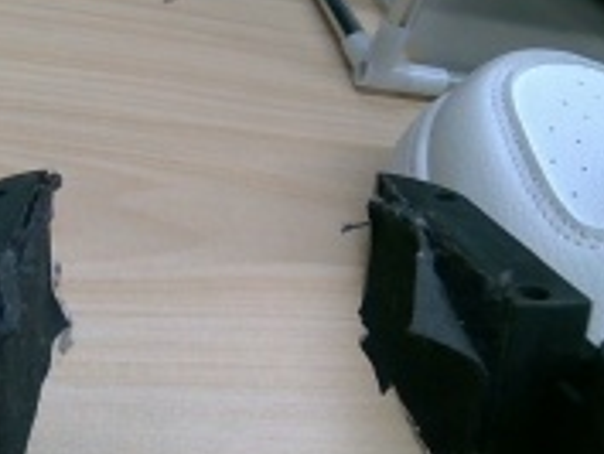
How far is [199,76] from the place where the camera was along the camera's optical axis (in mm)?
273

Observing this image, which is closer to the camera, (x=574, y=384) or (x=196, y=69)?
(x=574, y=384)

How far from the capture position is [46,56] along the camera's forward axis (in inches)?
9.88

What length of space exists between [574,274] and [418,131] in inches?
2.88

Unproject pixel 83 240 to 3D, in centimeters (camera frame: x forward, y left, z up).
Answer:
(19.5, 5.9, -0.4)

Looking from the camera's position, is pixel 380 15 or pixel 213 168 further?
pixel 380 15

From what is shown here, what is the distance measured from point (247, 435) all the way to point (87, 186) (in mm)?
87

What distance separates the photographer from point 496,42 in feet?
1.184

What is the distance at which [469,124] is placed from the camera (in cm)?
20.5

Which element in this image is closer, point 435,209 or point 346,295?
point 435,209

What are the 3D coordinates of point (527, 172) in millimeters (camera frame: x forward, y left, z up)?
(187, -51, 13)

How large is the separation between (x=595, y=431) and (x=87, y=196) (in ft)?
0.528

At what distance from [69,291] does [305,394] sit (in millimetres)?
63

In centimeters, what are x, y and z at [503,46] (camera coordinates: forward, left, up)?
(35.9, -8.9, 8.3)

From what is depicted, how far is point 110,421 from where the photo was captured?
0.524ft

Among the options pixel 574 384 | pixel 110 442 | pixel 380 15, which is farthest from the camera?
pixel 380 15

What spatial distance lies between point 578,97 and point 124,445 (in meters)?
0.147

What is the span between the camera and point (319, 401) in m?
0.185

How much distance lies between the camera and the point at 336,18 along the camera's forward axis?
33.0 cm

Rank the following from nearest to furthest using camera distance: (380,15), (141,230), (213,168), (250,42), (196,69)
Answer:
(141,230) → (213,168) → (196,69) → (250,42) → (380,15)

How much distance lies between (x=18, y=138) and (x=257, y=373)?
102mm

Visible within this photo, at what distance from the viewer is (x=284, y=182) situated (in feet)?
0.795

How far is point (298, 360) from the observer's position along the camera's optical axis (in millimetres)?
192
